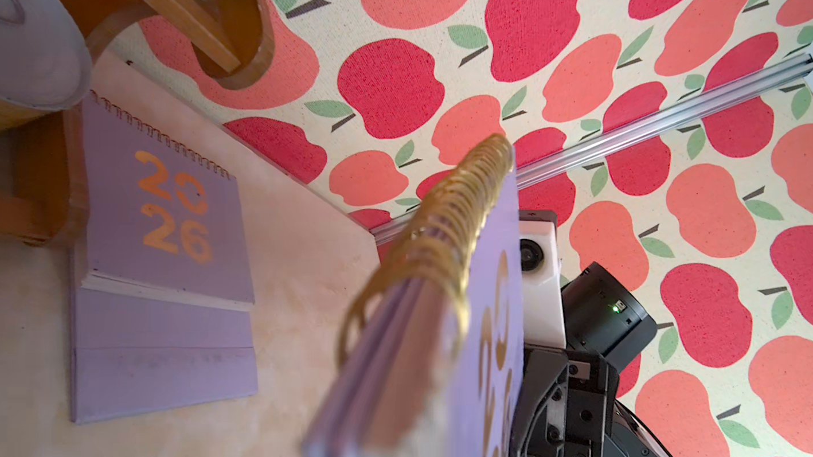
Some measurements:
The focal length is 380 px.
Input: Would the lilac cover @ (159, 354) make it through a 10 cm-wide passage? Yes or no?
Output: Yes
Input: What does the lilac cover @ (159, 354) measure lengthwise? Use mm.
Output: About 143 mm.
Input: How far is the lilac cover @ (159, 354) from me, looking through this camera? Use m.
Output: Roughly 0.276 m from the viewpoint.
